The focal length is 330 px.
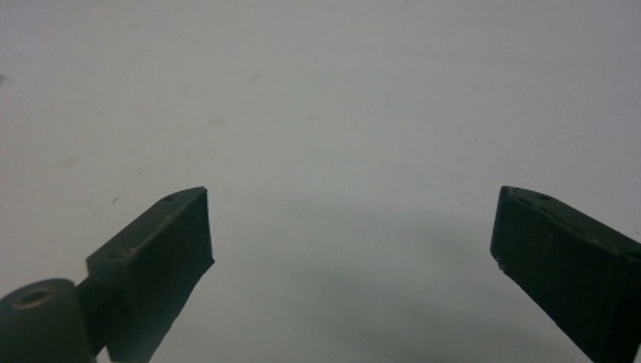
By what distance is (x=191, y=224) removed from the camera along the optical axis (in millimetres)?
83

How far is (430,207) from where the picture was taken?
0.154m

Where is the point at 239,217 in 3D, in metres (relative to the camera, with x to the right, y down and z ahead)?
(-0.040, 0.018, 0.164)

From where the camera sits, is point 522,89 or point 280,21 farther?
point 280,21

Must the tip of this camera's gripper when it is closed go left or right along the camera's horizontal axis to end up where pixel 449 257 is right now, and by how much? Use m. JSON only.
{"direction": "right", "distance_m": 0.046}

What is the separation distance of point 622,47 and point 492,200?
15.4cm

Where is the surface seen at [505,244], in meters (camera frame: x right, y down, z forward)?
(0.051, 0.017, 0.090)

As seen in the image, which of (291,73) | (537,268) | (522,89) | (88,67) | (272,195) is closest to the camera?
(537,268)

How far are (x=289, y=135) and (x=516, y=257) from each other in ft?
0.455

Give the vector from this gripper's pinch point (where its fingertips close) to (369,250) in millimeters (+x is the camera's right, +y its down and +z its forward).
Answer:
(13, 24, 32)

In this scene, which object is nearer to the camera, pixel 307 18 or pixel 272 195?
pixel 272 195

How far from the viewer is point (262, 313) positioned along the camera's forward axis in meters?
0.133

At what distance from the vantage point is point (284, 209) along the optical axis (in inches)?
6.44

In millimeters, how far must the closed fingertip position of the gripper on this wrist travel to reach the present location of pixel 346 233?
43

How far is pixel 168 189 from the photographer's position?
0.181 meters

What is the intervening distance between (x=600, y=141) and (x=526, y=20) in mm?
122

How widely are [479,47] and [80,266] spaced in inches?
10.67

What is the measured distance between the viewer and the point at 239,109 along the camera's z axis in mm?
218

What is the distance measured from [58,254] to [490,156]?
0.224 meters

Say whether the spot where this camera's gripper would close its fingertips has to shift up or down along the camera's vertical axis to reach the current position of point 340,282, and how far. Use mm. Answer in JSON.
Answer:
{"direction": "down", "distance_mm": 36}

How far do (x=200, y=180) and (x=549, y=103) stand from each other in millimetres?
201

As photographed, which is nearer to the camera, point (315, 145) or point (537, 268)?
point (537, 268)

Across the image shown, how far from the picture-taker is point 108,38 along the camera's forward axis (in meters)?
0.316

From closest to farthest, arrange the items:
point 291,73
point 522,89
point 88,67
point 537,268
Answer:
point 537,268 < point 522,89 < point 291,73 < point 88,67

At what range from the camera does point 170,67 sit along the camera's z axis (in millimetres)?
266

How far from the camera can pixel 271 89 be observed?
0.227 m

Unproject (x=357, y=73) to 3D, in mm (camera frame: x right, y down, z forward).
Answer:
(26, -74, 226)
